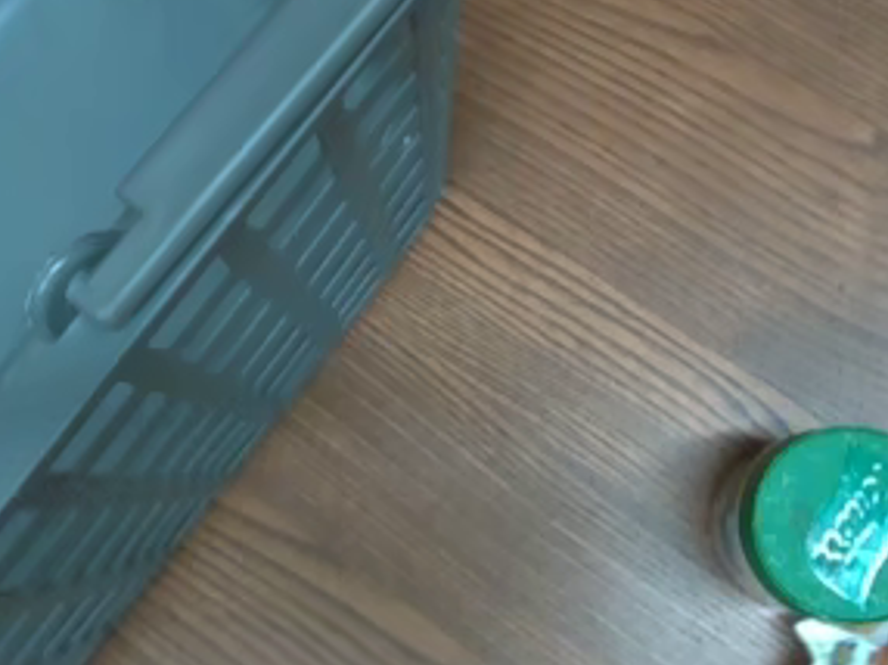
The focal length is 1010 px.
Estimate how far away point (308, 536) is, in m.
0.433
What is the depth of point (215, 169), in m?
0.188
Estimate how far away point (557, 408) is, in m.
0.432
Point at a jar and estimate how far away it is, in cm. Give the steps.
Location: (836, 529)
Edges: (819, 615), (850, 428)
Apparent size = sqrt((850 - 819)^2 + (615 - 428)^2) = 190 px
Actual size ≈ 6.4 cm
Distance from the camera = focal length * actual size / apparent size = 1010 * 6.4 / 190 = 34.0 cm
